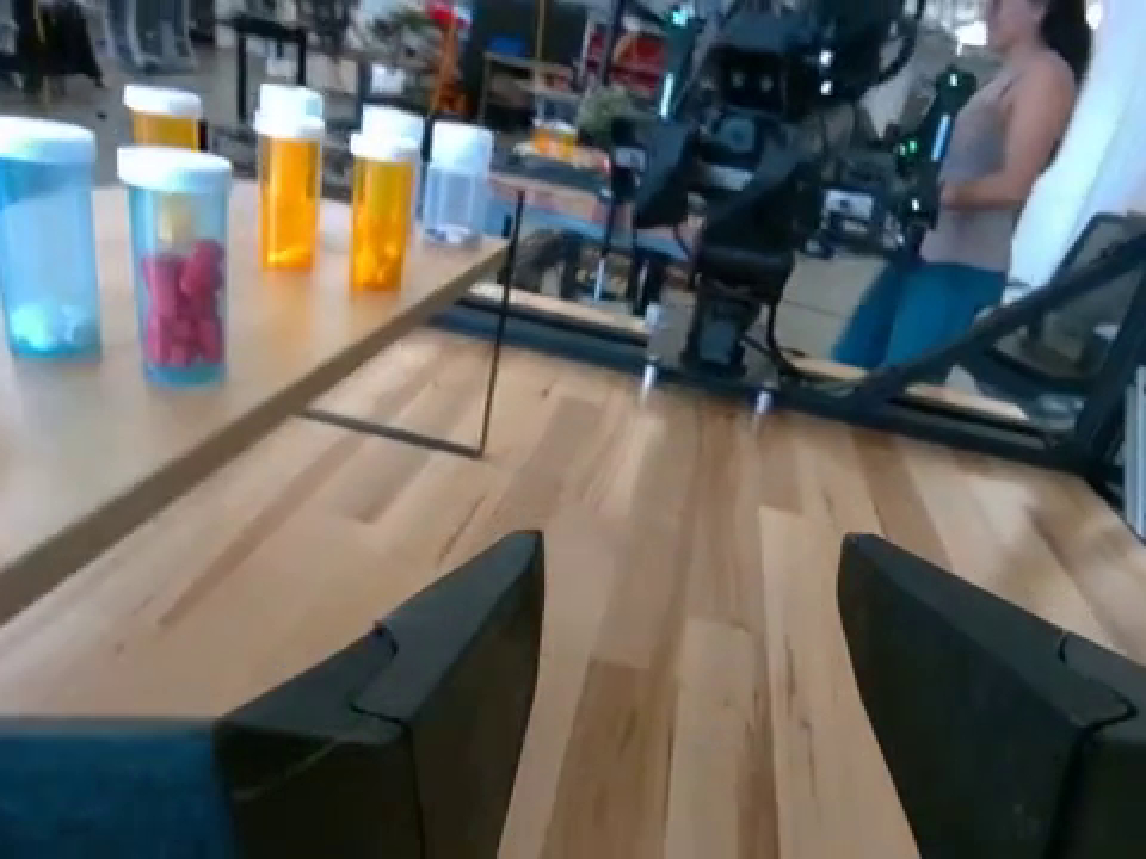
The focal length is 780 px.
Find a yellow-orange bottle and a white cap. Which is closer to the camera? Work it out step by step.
Yellow-orange bottle: at (383, 153), depth ~ 31.8 cm
White cap: at (22, 139), depth ~ 20.1 cm
Comparison: 20.1 < 31.8
Closer to the camera: white cap
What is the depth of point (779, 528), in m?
0.52
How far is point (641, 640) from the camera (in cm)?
39.1
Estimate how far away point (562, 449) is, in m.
0.57
